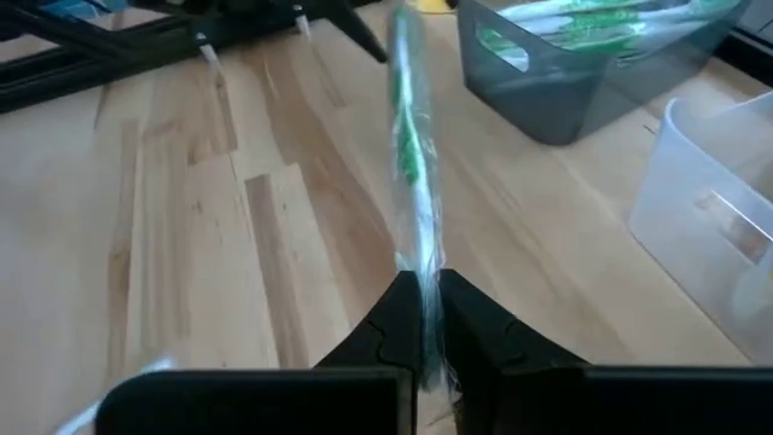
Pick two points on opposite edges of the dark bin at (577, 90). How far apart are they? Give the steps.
Physical size ≈ 18.7 cm
Edges: (464, 72), (697, 73)
Apparent size = √((697 − 464)² + (73 − 72)²) = 233 px
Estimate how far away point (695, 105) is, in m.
0.299
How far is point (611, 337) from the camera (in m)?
0.205
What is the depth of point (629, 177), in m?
0.266
